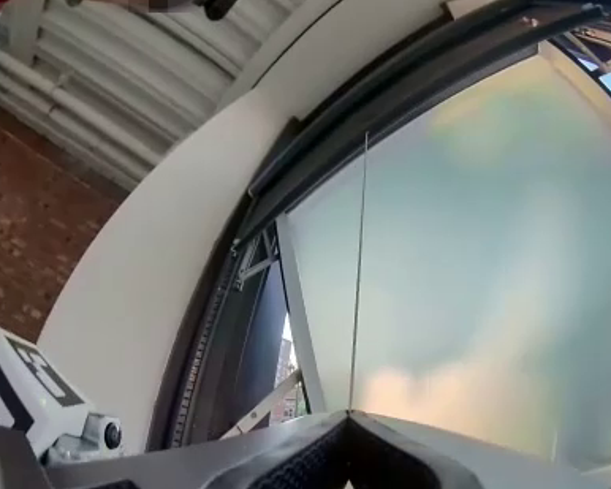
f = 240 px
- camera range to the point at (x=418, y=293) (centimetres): 40
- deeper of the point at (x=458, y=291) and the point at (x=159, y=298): point at (x=159, y=298)
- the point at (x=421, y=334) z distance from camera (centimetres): 38
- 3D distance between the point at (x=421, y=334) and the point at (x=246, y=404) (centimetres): 38
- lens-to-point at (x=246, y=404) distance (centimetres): 42
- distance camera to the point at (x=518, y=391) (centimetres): 23
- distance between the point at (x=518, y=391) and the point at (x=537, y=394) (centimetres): 3
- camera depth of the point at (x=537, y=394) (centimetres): 20
